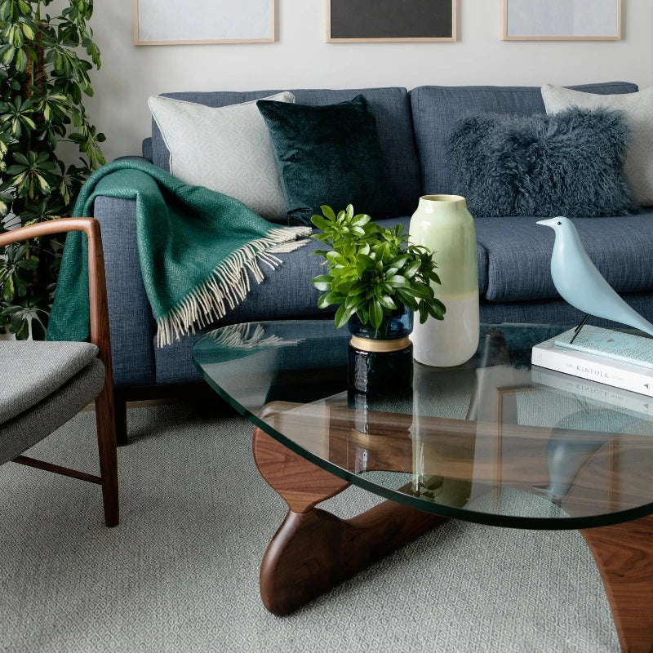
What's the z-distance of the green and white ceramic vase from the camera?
2.43 metres
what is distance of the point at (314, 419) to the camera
2.26 metres
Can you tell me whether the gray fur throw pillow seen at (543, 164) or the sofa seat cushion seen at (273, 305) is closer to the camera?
the sofa seat cushion
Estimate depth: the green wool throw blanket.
3.03 metres
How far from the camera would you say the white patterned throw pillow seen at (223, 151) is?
3.43 metres
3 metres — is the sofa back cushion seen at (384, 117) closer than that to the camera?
no
